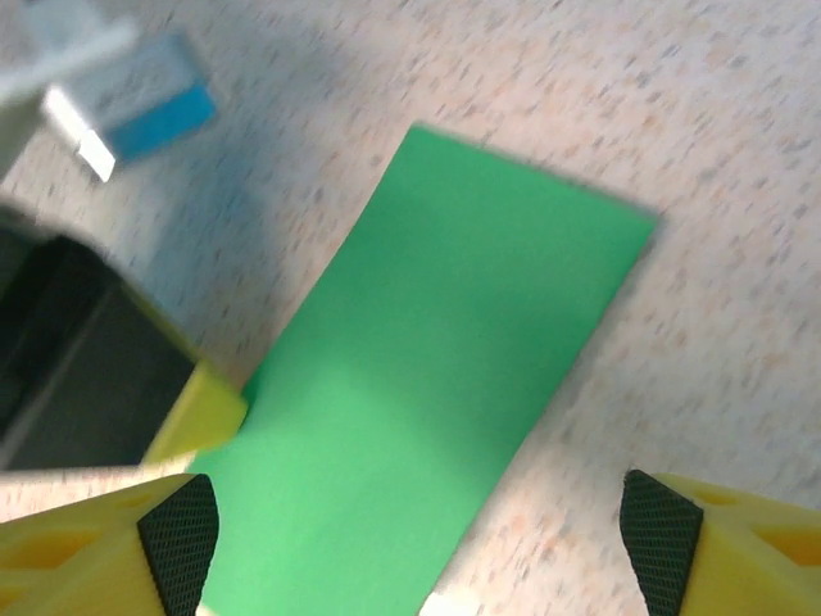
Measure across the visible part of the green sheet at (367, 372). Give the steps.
Real span ≈ 9.6 cm
Opposite edges: (290, 323), (509, 461)
Span in the image = sqrt((509 - 290)^2 + (461 - 323)^2) = 259 px
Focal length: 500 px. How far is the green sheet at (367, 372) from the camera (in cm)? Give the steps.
Depth = focal length * real span / span in the image = 500 * 9.6 / 259 = 18.5 cm
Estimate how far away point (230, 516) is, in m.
0.190
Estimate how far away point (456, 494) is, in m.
0.166
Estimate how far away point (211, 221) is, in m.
0.217
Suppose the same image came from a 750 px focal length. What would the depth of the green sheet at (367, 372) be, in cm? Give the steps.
Depth = focal length * real span / span in the image = 750 * 9.6 / 259 = 27.8 cm
